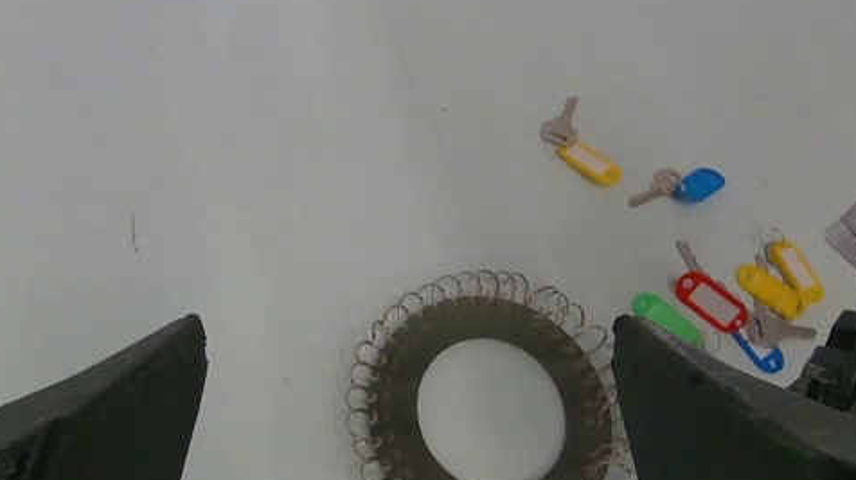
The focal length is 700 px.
1. Tallying items from right to left across the image, does the yellow tag at (581, 157) get tallied before the yellow-tagged key at (761, 284)?
no
2. Counting the yellow tag at (581, 157) and the yellow-tagged key at (761, 284), how many lie further right in the image than the yellow-tagged key at (761, 284): one or none?
none
